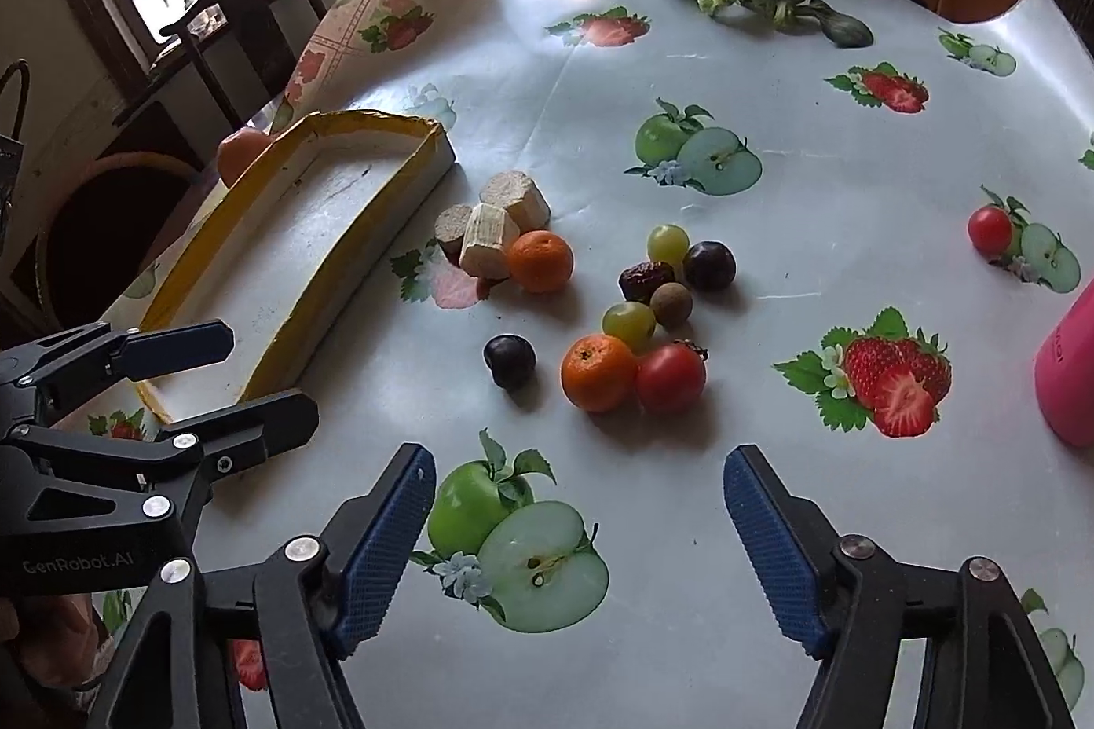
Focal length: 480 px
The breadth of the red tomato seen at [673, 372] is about 1.2 inches.
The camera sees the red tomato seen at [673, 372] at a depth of 8.1 inches.
